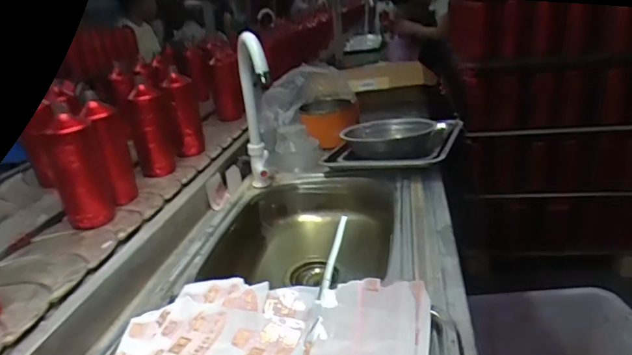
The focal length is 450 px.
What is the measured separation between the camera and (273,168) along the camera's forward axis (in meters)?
1.012

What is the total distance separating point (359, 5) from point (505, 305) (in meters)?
1.842

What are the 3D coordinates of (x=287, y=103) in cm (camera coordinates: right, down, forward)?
(-7.0, -18.3, 112.1)

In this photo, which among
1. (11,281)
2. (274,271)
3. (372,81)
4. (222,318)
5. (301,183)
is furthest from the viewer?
(372,81)

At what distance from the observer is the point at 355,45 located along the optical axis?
277.9 cm

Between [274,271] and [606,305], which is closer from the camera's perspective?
[274,271]

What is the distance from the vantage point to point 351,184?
0.931 m

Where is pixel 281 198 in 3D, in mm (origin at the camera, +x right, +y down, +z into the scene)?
(-79, 48, 1023)

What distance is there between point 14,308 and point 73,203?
0.218 meters

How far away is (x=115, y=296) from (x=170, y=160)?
457 mm

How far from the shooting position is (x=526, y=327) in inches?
44.71

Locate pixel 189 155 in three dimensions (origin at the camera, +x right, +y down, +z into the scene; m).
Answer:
(-0.309, -0.053, 1.101)

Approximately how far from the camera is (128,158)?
877 millimetres

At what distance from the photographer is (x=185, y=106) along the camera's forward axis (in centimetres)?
105.4

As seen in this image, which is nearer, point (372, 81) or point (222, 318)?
point (222, 318)

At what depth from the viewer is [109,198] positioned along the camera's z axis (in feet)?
2.694

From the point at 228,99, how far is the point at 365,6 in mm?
1453

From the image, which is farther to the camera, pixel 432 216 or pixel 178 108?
pixel 178 108

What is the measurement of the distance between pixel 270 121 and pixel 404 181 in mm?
386

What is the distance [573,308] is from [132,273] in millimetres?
1043

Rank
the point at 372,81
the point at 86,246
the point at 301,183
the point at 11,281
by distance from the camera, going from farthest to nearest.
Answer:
1. the point at 372,81
2. the point at 301,183
3. the point at 86,246
4. the point at 11,281

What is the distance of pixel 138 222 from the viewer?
0.784m

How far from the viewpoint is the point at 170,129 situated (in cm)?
105.5
